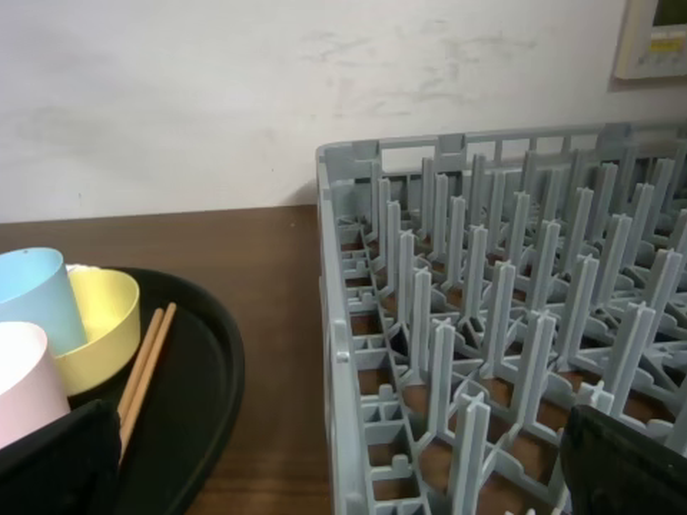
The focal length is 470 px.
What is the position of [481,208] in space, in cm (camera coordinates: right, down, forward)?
(15.2, -5.4, 51.3)

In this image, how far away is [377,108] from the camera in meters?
0.570

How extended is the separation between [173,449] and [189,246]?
29.5 centimetres

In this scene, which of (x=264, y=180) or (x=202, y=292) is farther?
(x=264, y=180)

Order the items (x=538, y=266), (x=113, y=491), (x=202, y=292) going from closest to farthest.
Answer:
(x=113, y=491) → (x=538, y=266) → (x=202, y=292)

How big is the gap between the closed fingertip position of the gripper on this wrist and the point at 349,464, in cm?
7.5

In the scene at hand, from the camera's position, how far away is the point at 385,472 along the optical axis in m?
0.249

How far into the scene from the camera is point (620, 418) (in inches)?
10.95

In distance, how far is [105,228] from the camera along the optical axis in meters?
0.600

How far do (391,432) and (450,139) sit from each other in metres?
0.346

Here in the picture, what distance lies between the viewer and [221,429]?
0.286 meters

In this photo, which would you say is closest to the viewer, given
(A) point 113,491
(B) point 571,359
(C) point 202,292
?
(A) point 113,491

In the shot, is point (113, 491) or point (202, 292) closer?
point (113, 491)

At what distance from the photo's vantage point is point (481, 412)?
0.186m

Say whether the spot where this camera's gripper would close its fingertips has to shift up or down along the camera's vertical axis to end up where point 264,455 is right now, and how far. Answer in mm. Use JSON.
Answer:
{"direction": "down", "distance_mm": 89}

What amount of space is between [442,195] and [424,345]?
21.0cm

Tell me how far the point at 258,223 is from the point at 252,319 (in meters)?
0.203

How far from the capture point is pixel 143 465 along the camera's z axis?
0.923 feet

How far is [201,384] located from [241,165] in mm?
339

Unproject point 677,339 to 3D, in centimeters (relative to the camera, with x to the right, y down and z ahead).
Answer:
(24.4, 6.0, 33.9)

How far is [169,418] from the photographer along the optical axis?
1.026 feet

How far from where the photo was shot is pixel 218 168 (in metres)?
0.603

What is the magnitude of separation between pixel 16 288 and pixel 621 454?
39.5cm

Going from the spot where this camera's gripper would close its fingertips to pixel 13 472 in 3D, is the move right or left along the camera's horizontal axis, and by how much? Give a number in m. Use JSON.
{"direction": "left", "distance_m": 0.046}

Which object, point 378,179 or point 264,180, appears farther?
point 264,180

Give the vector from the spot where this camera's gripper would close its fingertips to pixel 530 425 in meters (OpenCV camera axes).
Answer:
(0.112, 0.065, 0.180)

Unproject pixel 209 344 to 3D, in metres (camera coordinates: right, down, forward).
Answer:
(-0.109, 0.070, 0.377)
